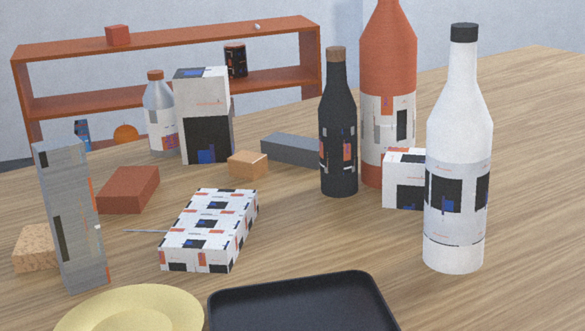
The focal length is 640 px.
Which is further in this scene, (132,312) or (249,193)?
(249,193)

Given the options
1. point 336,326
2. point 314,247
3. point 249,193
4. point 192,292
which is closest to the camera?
point 336,326

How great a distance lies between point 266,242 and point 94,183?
0.39 m

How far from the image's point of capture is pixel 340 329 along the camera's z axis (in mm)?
705

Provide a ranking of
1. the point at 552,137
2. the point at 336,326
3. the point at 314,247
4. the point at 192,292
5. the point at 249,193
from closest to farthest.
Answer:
1. the point at 336,326
2. the point at 192,292
3. the point at 314,247
4. the point at 249,193
5. the point at 552,137

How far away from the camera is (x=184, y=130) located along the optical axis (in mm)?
1137

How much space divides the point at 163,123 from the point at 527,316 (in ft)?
2.37

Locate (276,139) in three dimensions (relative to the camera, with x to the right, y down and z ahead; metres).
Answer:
(-0.029, -0.047, 1.158)

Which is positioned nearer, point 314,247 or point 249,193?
point 314,247

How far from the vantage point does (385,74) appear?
951 mm

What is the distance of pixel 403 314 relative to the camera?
73.0 cm

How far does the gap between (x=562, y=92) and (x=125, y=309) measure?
1.10 m

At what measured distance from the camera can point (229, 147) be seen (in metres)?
1.15

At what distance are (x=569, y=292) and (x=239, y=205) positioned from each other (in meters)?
0.44

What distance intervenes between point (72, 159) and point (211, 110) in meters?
0.41

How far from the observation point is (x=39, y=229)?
907 mm

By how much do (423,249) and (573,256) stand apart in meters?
0.19

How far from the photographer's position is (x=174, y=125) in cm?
119.2

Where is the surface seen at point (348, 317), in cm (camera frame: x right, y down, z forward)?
(6.3, 17.1, 72.4)

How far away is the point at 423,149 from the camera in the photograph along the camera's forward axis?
38.20 inches

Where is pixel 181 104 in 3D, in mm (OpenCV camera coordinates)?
(-194, -106, 1118)

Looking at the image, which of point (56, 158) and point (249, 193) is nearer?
point (56, 158)

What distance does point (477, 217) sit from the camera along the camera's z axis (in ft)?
2.53
